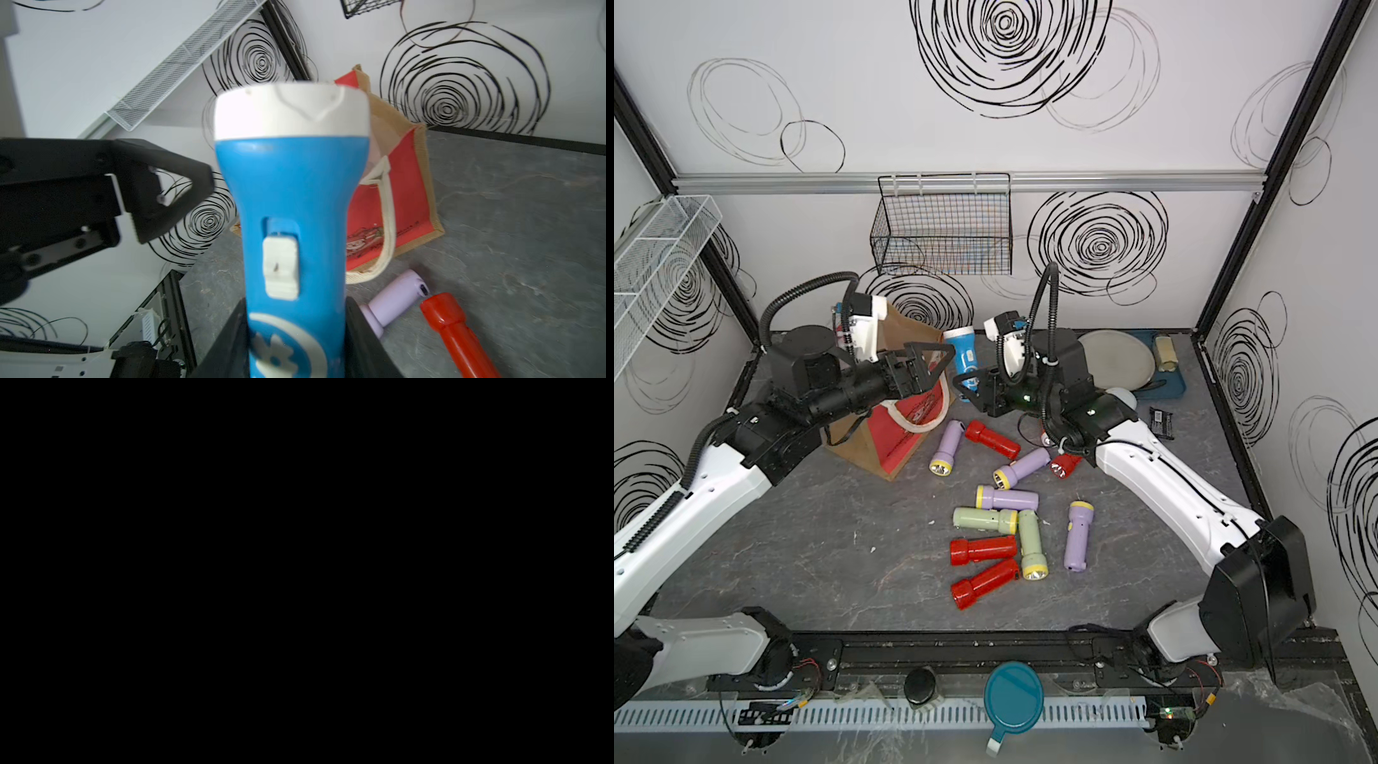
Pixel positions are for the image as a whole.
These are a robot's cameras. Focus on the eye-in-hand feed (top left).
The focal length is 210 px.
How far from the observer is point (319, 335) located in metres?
0.07

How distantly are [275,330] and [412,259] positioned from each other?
0.36 m

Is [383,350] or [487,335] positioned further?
[487,335]

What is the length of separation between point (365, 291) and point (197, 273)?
1.612ft

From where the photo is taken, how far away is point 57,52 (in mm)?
427

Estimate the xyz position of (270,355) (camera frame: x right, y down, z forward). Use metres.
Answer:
(-0.009, 0.052, 0.071)

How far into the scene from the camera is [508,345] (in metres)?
0.25

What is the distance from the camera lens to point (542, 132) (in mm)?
378

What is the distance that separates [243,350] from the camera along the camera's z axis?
0.253 ft

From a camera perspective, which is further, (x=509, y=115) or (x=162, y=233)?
(x=509, y=115)

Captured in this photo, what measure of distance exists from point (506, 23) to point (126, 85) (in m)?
0.74

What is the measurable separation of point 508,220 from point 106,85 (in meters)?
0.81

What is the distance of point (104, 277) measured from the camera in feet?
1.96

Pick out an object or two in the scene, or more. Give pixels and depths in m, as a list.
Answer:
- brown tote bag (403,183): 0.253 m
- blue flashlight (288,202): 0.058 m

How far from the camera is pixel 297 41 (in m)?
0.67

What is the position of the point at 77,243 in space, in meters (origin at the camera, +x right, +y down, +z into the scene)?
(-0.134, 0.032, 0.129)

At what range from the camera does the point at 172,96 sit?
556 mm

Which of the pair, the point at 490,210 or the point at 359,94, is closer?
the point at 359,94
